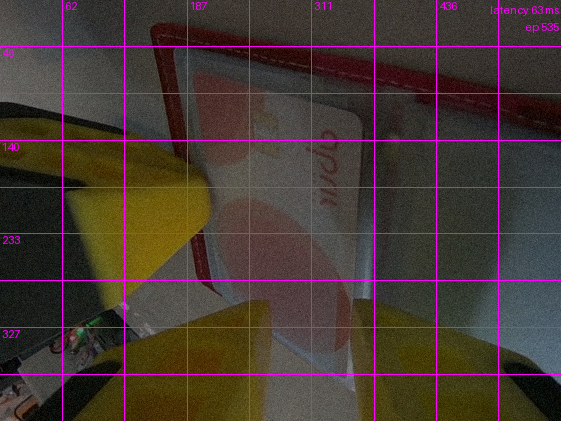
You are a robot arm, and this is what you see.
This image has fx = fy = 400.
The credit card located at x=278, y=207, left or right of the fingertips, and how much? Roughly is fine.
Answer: 1 cm to the left
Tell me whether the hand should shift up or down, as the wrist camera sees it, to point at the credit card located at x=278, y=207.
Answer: up
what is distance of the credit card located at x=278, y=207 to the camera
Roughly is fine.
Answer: ~11 cm
